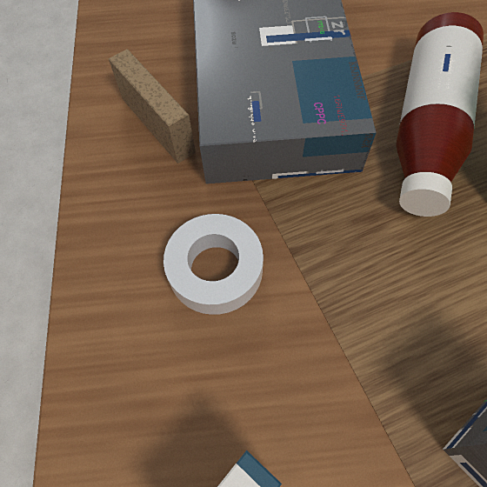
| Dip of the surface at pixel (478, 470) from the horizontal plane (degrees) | 90 |
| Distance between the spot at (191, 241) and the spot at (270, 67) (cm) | 13.4 |
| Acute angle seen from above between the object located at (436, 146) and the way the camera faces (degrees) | 19 |
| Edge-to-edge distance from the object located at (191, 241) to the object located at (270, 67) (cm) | 3.5 |
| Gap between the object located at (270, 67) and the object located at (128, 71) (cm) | 0.6 |
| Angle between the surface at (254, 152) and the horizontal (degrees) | 90 |
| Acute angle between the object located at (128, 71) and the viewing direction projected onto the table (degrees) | 35 |
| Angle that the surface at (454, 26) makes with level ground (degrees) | 8 |
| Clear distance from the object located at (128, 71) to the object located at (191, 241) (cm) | 5.8 |
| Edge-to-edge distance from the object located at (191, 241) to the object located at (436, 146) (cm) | 9.4 |
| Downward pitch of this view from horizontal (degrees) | 64 |
